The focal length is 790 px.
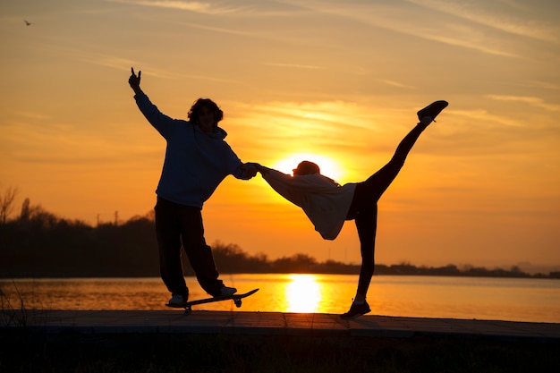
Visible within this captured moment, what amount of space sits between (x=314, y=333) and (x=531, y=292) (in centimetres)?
5241

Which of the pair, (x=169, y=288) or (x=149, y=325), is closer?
(x=149, y=325)

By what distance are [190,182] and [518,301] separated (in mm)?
33696

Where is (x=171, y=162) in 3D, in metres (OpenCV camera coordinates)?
(-1.26, -0.28, 9.13)

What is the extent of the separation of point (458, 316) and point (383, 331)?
64.1ft

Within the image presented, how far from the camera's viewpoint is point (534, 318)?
23000 mm

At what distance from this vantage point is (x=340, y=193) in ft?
29.7

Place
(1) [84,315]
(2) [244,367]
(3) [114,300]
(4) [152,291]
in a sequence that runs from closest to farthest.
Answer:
(2) [244,367], (1) [84,315], (3) [114,300], (4) [152,291]

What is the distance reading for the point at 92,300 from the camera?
35.8m

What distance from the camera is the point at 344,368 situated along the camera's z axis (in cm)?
675

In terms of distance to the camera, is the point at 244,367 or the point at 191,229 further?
the point at 191,229

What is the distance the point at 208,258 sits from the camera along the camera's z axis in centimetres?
929

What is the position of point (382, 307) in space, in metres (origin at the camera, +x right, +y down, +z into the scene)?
(4.36, 5.14, 33.53)

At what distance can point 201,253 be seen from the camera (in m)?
9.26

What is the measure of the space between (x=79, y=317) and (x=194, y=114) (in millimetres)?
2669

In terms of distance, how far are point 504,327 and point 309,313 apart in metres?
2.17

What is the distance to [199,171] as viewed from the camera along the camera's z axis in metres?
9.09

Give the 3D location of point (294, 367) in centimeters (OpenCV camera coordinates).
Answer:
(12, 150, 654)

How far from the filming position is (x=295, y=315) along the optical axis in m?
8.68

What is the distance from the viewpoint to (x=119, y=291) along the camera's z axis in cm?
5084

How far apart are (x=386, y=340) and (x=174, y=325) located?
1.98 m

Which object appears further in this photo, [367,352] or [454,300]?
[454,300]

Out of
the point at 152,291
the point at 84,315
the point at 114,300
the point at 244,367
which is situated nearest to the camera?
the point at 244,367
